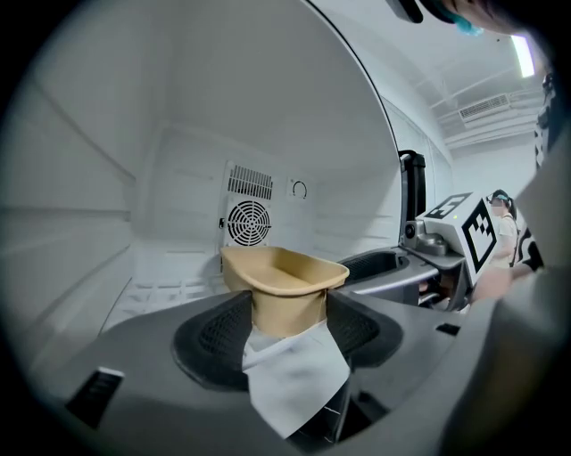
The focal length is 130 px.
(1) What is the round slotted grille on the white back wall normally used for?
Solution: Letting air pass through
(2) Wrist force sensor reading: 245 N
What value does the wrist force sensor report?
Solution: The wrist force sensor reports 245 N.
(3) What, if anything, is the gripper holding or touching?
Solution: The gripper is holding a tan container between its black fingers.
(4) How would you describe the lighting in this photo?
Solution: Bright and white
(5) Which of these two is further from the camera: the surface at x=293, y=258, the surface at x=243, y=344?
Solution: Looks like the surface at x=293, y=258.
